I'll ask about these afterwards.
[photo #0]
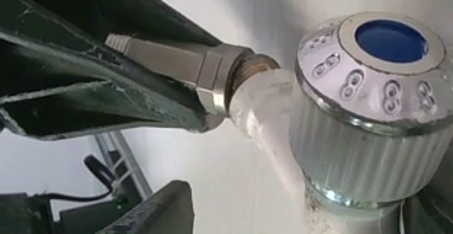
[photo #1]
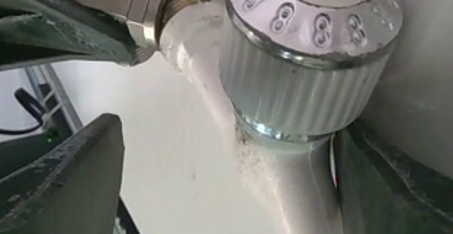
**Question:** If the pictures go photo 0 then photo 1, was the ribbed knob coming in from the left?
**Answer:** No.

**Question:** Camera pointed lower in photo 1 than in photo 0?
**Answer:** Yes.

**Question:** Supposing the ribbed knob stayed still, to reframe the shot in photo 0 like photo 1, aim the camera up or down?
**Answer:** Down.

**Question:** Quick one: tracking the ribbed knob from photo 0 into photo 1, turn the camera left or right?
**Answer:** Left.

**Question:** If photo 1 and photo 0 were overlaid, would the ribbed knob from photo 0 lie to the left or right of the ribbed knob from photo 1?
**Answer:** Right.

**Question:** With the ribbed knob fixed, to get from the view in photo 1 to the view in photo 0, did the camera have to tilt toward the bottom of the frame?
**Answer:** No.

